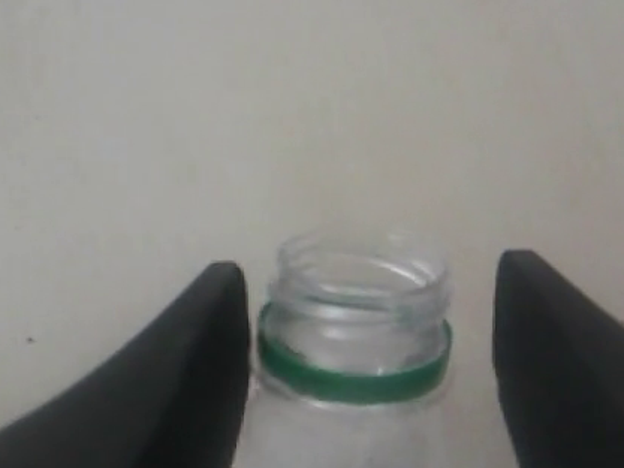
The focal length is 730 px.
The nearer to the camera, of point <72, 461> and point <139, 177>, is point <72, 461>.
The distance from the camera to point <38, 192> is six inches.
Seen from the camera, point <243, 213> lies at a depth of six inches.
